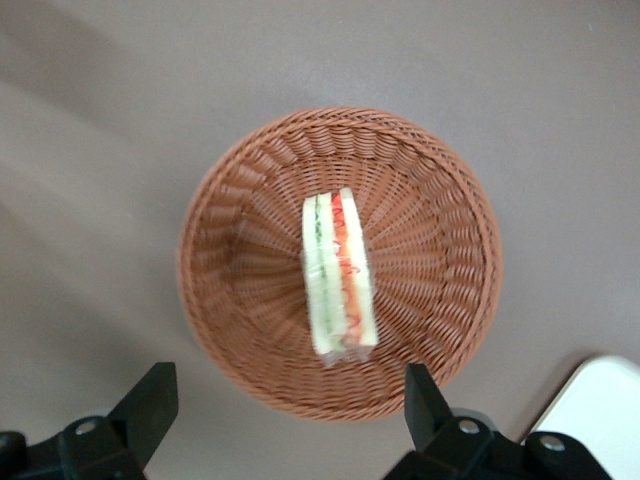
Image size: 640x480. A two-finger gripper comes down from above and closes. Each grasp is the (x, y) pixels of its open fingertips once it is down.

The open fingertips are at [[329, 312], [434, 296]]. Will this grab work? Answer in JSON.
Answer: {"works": false, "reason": "finger_hits_object"}

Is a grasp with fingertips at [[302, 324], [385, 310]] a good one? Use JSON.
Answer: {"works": true}

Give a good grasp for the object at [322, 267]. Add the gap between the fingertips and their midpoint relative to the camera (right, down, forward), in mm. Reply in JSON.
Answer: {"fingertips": [[293, 280], [381, 267]], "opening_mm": 72, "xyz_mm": [12, 24, 315]}

